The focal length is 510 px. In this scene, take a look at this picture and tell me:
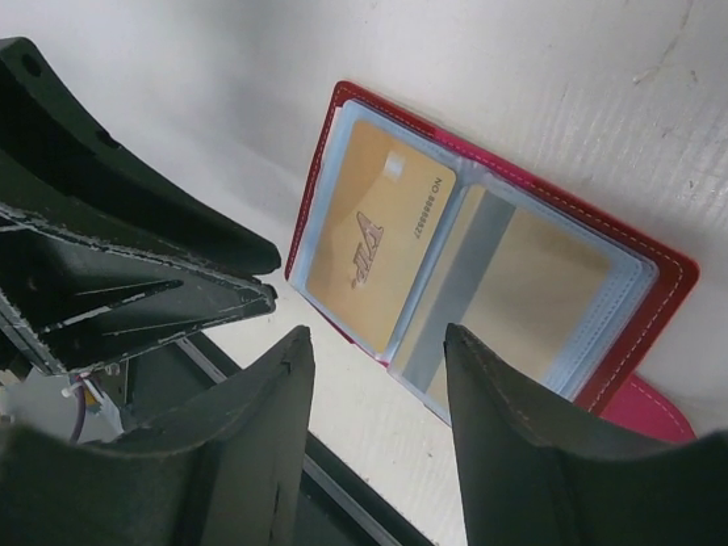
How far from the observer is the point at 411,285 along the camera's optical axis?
0.20 metres

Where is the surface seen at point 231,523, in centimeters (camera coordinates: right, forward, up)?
(-1.8, 7.0, -3.4)

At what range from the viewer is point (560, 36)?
16.0cm

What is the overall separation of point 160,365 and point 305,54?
10.10 inches

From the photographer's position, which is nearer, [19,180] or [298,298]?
[19,180]

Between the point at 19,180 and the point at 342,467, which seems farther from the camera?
the point at 342,467

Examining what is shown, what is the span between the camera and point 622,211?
155mm

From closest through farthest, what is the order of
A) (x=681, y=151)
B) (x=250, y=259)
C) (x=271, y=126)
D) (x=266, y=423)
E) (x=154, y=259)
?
(x=266, y=423) < (x=681, y=151) < (x=154, y=259) < (x=250, y=259) < (x=271, y=126)

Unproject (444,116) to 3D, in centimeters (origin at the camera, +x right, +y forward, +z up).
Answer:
(3.1, 19.3, 5.9)

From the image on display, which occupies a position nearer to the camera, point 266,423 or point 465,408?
point 266,423

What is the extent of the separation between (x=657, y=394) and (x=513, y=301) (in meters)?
0.05

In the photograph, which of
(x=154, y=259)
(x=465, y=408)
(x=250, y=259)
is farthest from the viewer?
(x=250, y=259)

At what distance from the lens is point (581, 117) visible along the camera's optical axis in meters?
0.16

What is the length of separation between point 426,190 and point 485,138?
2.8cm

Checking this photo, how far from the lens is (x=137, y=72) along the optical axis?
13.61 inches

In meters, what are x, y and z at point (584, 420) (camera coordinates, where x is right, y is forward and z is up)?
(0.035, 0.079, -0.023)

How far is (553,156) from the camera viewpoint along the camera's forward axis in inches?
6.59

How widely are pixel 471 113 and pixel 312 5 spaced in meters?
0.10

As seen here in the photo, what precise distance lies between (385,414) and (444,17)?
0.553 feet

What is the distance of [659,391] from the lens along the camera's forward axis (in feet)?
0.51

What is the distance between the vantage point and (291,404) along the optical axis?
11.2 cm

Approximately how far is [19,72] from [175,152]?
0.15 metres

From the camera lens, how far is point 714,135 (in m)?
0.14
